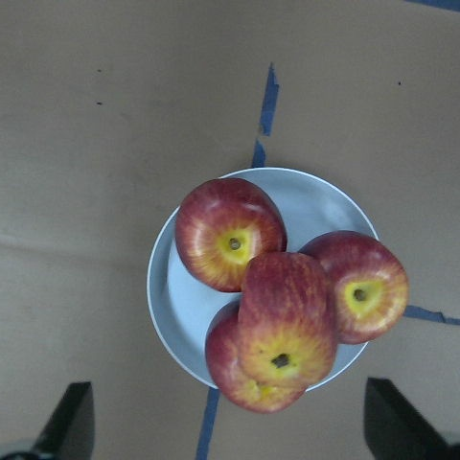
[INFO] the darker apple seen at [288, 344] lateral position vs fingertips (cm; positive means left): -4
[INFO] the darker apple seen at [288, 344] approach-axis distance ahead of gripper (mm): 67
